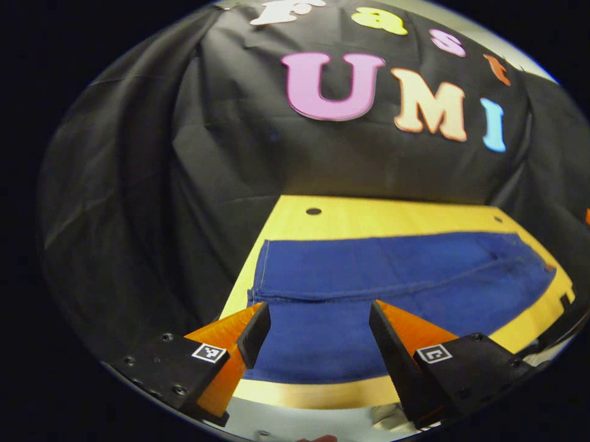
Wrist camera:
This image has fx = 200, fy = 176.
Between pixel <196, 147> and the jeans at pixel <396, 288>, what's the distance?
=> Approximately 76.5 cm.
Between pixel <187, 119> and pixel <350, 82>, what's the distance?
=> Approximately 57.8 cm.
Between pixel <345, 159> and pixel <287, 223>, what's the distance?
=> Approximately 29.7 cm.
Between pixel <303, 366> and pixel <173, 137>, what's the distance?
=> Approximately 84.8 cm.
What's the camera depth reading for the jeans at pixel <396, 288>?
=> Approximately 29.4 cm.
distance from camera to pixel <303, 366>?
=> Approximately 18.3 cm.
